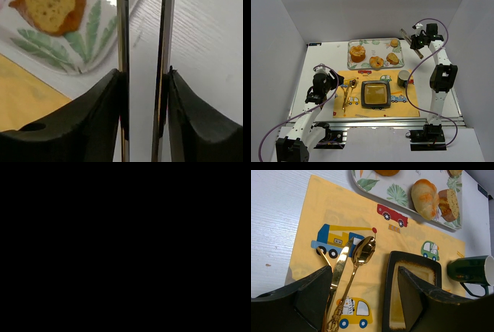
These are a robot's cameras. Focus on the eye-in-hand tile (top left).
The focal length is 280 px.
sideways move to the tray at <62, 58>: Left: 9.4 cm
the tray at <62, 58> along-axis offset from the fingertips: 9.5 cm
